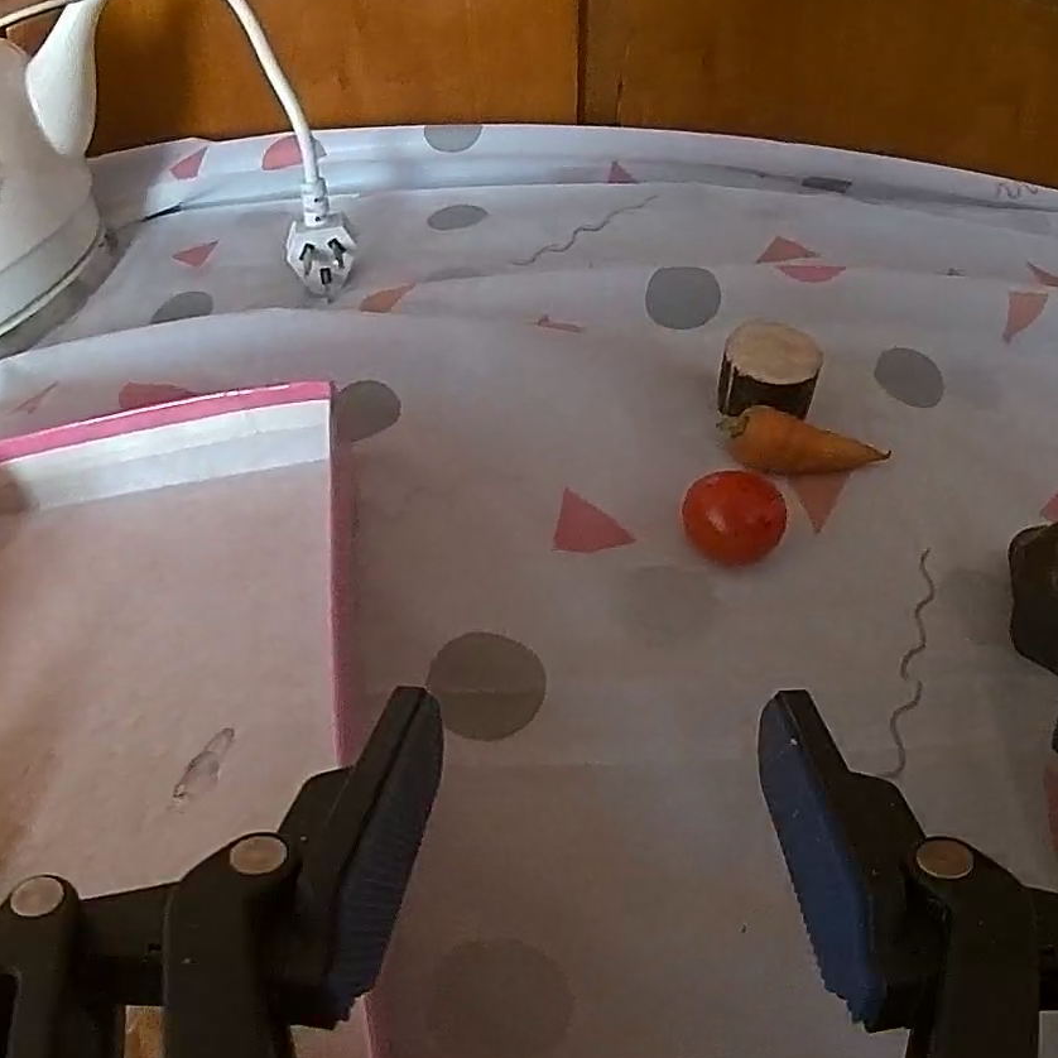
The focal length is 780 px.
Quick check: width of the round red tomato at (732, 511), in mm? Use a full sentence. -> The estimated width of the round red tomato at (732, 511) is 31 mm.
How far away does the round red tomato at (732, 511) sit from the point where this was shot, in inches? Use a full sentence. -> In camera coordinates, the round red tomato at (732, 511) has a depth of 8.6 in.
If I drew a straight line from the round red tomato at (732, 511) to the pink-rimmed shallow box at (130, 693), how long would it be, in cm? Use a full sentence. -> distance from the round red tomato at (732, 511) to the pink-rimmed shallow box at (130, 693) is roughly 17.9 cm
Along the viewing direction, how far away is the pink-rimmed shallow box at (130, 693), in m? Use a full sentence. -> From where the picture was taken, the pink-rimmed shallow box at (130, 693) is about 0.183 m away.
